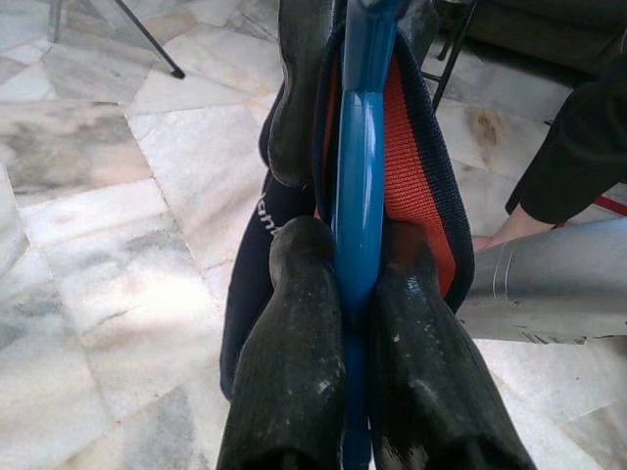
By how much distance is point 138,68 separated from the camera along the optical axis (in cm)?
117.4

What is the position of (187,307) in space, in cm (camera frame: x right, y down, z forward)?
(-27.7, 15.3, 85.7)

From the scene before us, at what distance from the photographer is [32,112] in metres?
1.057

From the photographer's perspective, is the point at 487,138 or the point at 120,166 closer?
the point at 120,166

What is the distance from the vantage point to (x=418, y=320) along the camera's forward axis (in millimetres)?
65

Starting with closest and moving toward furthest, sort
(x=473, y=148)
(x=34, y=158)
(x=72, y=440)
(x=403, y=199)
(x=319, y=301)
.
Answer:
(x=319, y=301) < (x=403, y=199) < (x=72, y=440) < (x=34, y=158) < (x=473, y=148)

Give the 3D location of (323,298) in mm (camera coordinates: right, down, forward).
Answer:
(2, 11, 70)

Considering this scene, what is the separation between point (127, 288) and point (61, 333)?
0.491ft

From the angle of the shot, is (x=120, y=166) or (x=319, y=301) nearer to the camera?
(x=319, y=301)

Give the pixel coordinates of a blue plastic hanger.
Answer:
(360, 147)

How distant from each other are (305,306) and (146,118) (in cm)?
116.8

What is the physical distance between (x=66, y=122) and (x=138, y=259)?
481 mm

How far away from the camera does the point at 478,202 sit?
3.552ft

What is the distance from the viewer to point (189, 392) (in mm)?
786

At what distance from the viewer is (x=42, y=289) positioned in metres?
0.830

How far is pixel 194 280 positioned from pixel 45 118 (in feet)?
2.094

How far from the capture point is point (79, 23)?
4.084 feet

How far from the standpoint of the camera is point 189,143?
105.9 cm
